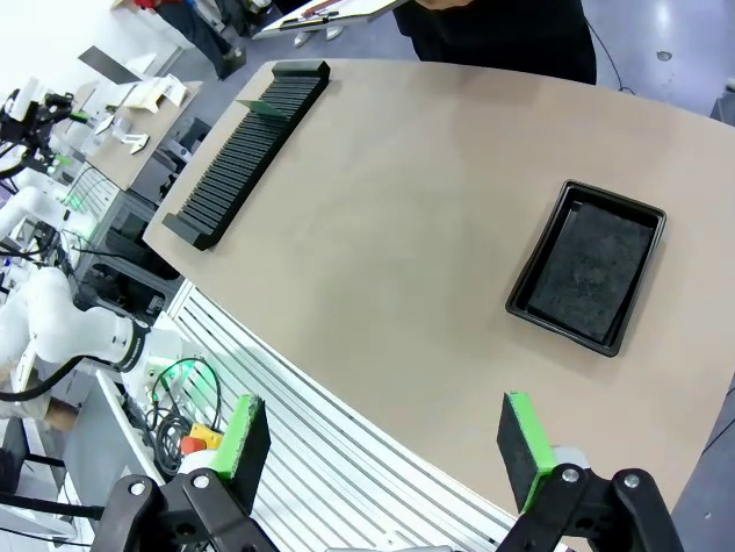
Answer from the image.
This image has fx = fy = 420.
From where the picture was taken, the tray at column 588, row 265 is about 443 mm away.
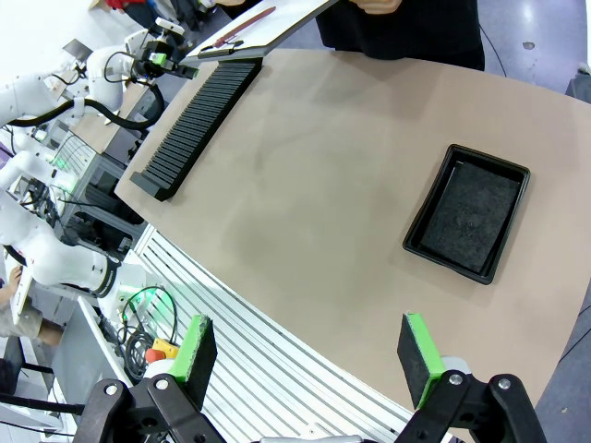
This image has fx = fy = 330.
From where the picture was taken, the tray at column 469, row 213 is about 444 mm away.
